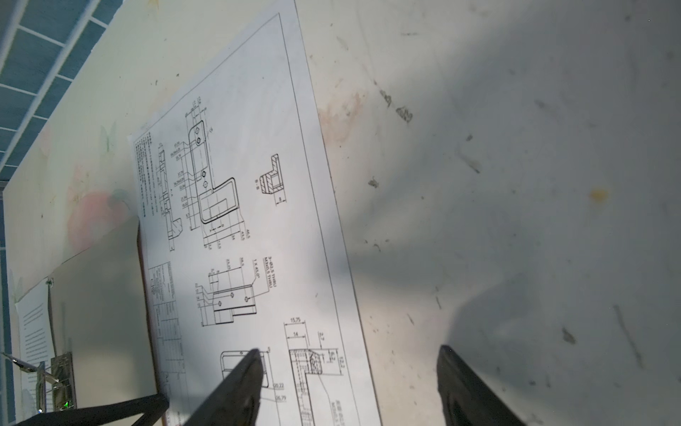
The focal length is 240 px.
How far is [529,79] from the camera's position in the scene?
0.289ft

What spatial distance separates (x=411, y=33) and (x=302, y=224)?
0.337ft

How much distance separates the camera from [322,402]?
13.0 centimetres

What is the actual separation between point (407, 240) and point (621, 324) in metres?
0.072

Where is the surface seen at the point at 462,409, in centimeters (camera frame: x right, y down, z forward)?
(3.5, 5.3, 7.2)

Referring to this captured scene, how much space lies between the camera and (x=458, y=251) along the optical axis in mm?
99

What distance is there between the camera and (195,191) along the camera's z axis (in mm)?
184

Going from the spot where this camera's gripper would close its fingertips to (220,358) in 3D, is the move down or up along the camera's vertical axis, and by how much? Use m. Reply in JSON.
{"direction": "down", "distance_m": 0.040}

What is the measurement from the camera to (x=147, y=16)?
8.63 inches

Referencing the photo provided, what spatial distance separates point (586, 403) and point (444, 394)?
4.7 centimetres

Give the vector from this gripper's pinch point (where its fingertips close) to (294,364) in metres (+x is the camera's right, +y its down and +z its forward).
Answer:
(-0.028, 0.027, 0.044)

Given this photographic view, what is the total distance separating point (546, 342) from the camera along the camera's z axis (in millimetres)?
86

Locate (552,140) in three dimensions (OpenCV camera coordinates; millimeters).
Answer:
(74, -28, 85)

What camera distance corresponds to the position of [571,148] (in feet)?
0.271

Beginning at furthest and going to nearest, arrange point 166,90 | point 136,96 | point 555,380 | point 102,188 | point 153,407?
point 102,188 → point 136,96 → point 166,90 → point 153,407 → point 555,380

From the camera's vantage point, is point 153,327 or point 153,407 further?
point 153,327

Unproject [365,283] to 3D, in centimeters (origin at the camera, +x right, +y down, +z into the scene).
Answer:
(1.0, 2.8, 11.8)

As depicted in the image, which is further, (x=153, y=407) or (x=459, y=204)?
(x=153, y=407)

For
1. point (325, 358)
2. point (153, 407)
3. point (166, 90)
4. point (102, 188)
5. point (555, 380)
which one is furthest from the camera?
point (102, 188)

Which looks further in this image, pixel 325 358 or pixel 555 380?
pixel 325 358

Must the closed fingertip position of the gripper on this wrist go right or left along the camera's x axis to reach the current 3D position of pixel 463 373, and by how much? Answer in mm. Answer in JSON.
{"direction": "right", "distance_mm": 39}

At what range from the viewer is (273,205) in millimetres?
147

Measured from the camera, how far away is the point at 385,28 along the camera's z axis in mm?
114

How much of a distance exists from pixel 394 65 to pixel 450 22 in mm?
26

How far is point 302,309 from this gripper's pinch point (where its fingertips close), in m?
0.048

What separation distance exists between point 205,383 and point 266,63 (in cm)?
21.4

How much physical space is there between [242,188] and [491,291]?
15.0 centimetres
